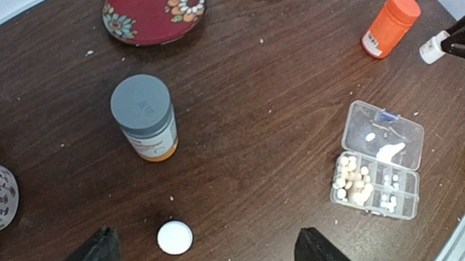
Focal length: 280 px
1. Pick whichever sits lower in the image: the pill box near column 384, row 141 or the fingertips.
The fingertips.
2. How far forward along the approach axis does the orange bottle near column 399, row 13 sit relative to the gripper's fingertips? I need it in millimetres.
274 mm.
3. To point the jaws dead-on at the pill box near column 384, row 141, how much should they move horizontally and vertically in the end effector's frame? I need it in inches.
Right 9.6 in; down 4.1 in.
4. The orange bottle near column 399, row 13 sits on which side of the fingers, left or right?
Right.
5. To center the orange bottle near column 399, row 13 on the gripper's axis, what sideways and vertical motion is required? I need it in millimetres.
Right 263 mm; up 65 mm.
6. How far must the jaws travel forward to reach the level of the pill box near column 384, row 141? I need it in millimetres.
219 mm.
